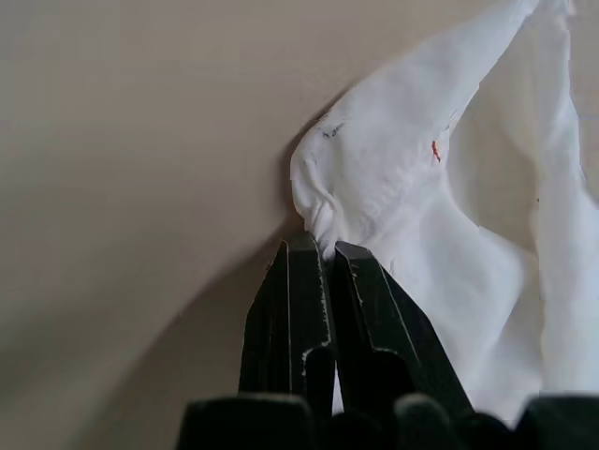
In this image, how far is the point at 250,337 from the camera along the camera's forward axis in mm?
65

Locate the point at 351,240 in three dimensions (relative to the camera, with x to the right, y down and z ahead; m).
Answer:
(0.015, 0.005, 0.098)

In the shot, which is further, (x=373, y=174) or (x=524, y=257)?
(x=524, y=257)

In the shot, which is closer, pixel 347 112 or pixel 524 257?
pixel 347 112

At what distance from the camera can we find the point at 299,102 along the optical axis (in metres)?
0.110

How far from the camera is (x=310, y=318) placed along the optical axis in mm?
63

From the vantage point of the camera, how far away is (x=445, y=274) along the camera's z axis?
0.398ft

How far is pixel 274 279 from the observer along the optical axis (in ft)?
0.241

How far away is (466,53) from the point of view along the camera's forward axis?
123 millimetres

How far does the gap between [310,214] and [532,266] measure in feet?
0.329

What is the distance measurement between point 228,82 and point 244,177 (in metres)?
0.025

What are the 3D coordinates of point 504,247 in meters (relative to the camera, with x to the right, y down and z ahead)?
(0.078, 0.009, 0.136)

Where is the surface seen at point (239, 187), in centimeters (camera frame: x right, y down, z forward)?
(-1.5, -1.0, 10.2)

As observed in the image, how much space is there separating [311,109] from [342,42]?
2.4 centimetres

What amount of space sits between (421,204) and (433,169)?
0.012 meters

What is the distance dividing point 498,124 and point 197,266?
12.1 centimetres

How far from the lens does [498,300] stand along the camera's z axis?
0.128 m

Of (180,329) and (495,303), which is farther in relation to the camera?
(495,303)

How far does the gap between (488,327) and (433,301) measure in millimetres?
25

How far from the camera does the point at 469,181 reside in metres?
0.135

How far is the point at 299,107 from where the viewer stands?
0.361ft
